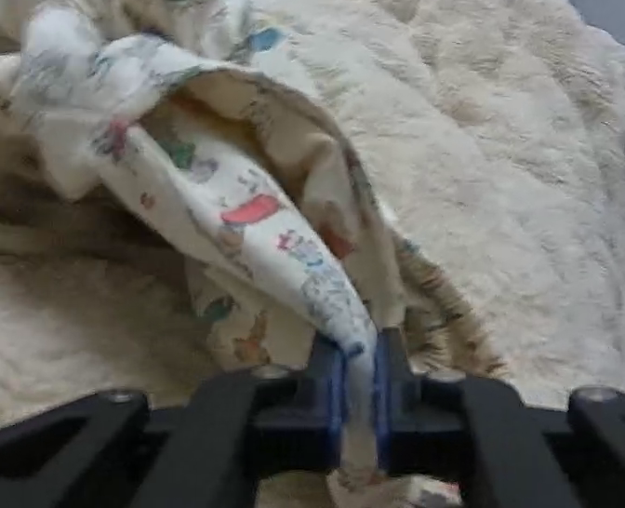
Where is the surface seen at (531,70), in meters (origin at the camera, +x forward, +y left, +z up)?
(0.630, -0.211, 0.176)

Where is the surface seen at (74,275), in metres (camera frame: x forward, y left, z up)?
(0.208, 0.074, -0.008)

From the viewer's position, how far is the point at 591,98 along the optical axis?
64.8cm

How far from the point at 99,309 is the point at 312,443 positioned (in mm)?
129

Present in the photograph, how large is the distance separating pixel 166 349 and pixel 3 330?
0.05 m

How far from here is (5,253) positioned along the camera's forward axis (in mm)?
207

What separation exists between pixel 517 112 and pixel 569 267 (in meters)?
0.21

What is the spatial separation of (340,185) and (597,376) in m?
0.22

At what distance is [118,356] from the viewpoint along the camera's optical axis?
19.3cm

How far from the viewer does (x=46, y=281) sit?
0.21 meters

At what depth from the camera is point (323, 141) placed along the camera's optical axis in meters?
0.16

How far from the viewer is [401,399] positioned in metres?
0.10

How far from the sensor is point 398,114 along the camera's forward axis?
44.9cm

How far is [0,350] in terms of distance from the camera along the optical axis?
0.18 meters

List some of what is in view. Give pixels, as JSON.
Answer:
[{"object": "printed cream garment", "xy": [166, 96]}]
